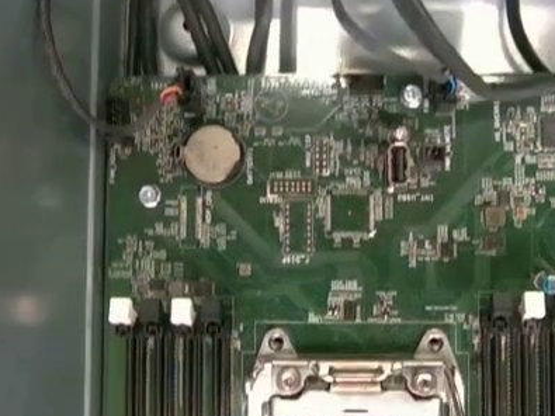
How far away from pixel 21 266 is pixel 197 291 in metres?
0.060

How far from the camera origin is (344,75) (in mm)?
202

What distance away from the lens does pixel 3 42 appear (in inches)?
6.14

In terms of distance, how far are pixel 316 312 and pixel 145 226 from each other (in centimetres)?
6.9

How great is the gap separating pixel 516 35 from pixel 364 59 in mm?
57

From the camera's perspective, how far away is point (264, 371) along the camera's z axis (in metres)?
0.192

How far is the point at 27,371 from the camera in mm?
163

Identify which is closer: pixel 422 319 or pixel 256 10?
pixel 422 319

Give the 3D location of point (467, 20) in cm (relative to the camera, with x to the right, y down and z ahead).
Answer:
(7.3, -7.3, 21.2)

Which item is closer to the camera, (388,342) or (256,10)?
(388,342)

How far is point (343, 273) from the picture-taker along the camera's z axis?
0.196 metres

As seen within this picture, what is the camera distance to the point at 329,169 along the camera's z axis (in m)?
0.200

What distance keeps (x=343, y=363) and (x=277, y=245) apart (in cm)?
4.7

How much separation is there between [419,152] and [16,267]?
0.132 m

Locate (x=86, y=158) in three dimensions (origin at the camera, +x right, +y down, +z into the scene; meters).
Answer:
(-0.066, -0.017, 0.201)

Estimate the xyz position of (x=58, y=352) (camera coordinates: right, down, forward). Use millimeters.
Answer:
(-69, 45, 180)

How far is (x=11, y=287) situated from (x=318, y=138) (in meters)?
0.108

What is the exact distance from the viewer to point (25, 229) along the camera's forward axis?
0.541ft

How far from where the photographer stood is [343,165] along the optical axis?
200 millimetres

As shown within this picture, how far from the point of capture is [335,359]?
0.626 feet
